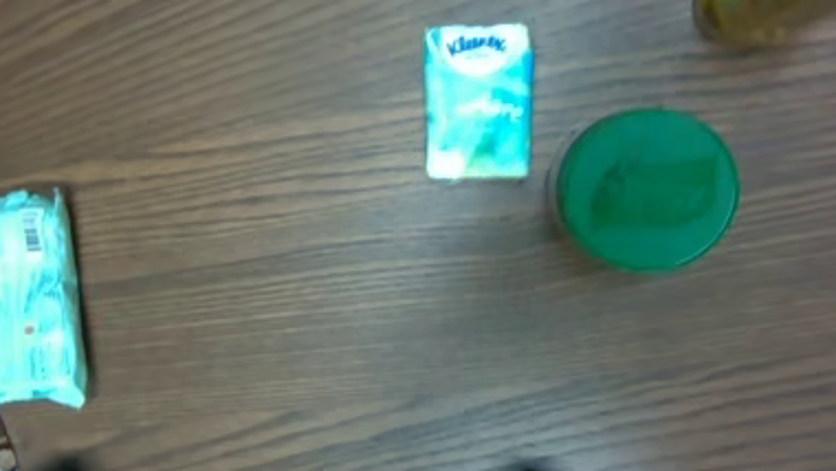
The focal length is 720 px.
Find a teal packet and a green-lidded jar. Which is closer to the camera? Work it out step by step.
Teal packet: pixel (18, 276), depth ≈ 42.0 cm
Green-lidded jar: pixel (643, 179), depth ≈ 28.0 cm
Comparison: 28.0 < 42.0
Answer: green-lidded jar
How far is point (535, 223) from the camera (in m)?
0.372
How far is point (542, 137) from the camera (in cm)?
36.7
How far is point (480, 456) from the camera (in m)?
0.388
